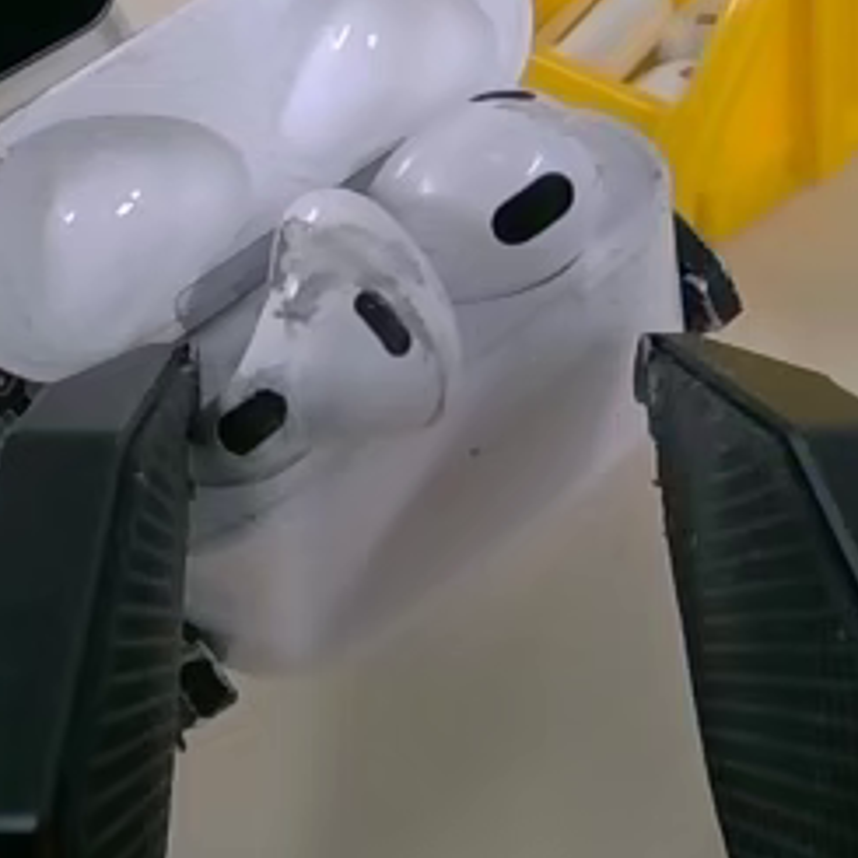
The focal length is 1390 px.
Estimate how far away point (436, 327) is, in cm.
10.5
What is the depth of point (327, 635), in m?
0.115
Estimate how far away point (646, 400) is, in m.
0.110
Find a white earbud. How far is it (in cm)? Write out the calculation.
Location: (495, 190)
Opposite edges: (441, 121), (561, 271)
Span in pixels = sqrt((561 - 441)**2 + (271 - 121)**2) = 192 px
True span ~ 1.6 cm
Distance = focal length * true span / span in pixels = 1390 * 1.6 / 192 = 11.6 cm
